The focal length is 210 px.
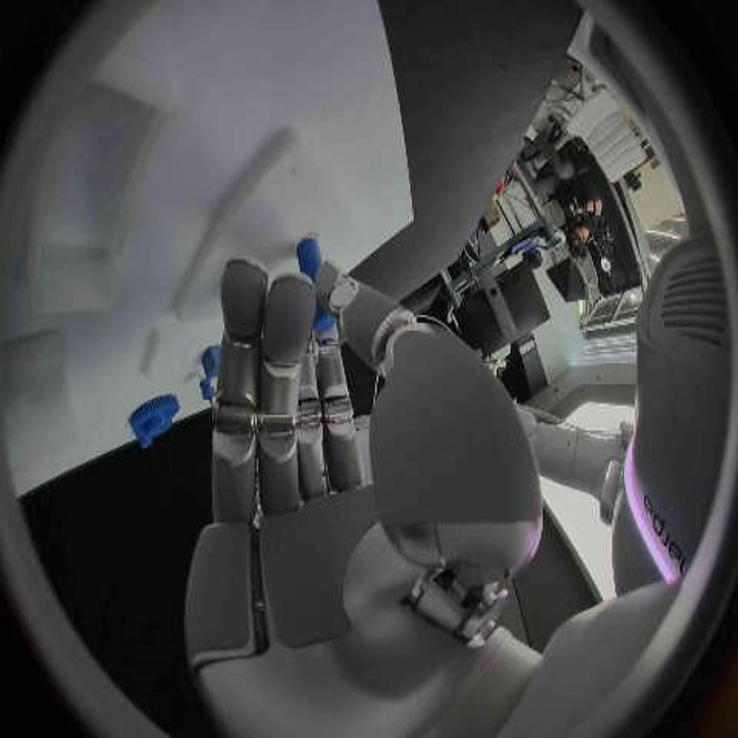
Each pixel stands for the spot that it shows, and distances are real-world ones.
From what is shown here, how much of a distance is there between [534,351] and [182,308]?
3.540 meters

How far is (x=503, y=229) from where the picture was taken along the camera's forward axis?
213.5cm

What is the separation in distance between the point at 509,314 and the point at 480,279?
22.6cm

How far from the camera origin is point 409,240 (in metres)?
0.250

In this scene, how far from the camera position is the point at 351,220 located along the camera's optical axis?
13.9cm

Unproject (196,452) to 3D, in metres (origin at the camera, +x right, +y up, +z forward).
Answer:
(-0.645, -0.259, 0.623)

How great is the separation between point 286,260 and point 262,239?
0.032m

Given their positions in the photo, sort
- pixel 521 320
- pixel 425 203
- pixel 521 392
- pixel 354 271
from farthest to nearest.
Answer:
pixel 521 392
pixel 521 320
pixel 354 271
pixel 425 203

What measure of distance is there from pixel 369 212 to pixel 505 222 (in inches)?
120.71

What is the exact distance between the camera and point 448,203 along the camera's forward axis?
0.204m

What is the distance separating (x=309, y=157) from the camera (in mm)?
75

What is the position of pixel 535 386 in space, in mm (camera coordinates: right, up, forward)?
(2597, -212, 2481)

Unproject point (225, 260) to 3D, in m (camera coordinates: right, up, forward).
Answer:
(-0.077, 0.048, 0.095)

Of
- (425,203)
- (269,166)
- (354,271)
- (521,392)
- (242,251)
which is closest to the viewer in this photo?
(269,166)

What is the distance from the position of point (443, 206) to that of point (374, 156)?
156 mm

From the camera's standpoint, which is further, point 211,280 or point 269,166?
point 211,280

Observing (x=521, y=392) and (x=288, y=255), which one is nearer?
(x=288, y=255)

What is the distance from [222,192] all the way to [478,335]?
1.378 m

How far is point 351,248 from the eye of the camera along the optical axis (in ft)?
0.576

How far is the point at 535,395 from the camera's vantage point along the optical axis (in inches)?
97.48

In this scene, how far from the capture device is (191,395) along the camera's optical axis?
0.706ft

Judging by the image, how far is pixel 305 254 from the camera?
11.5 centimetres

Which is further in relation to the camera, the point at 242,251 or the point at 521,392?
the point at 521,392
